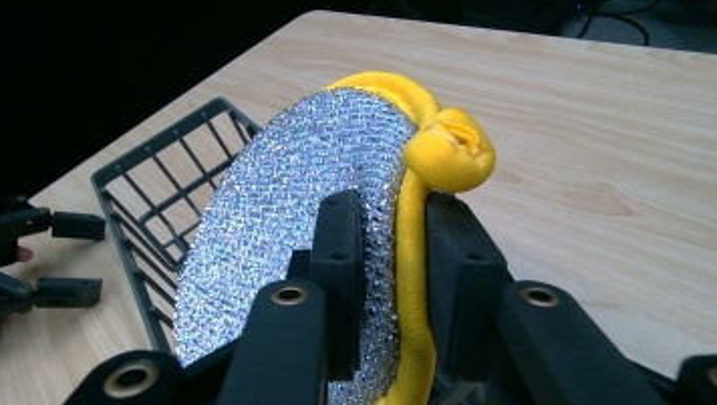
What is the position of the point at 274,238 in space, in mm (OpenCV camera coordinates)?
(-22, 10, 117)

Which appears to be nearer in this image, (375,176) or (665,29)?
(375,176)

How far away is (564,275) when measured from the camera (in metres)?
0.235

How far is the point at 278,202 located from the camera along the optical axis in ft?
0.400

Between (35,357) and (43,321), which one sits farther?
(43,321)

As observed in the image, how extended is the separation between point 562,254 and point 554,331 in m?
0.200

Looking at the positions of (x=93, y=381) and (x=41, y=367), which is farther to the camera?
(x=41, y=367)

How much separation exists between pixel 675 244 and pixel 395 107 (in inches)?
7.98

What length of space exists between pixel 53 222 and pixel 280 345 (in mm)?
380

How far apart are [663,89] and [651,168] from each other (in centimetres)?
8.5

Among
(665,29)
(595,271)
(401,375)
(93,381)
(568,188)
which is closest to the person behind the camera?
(93,381)

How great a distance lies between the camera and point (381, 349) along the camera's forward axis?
3.62 inches

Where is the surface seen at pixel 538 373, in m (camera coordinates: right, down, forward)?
(0.025, 0.023, 0.059)

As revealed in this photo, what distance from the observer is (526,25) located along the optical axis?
145.6 cm

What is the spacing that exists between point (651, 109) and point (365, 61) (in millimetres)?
274

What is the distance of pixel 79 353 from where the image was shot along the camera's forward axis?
298 millimetres

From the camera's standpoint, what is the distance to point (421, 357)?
9.0cm

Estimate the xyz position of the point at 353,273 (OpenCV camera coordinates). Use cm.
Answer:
(-0.1, 1.2, 7.7)

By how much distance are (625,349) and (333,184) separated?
0.573ft

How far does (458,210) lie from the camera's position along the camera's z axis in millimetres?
95

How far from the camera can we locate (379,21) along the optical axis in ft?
1.771

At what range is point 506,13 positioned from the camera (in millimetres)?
1449

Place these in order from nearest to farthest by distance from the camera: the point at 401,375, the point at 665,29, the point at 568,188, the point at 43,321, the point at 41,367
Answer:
the point at 401,375
the point at 568,188
the point at 41,367
the point at 43,321
the point at 665,29
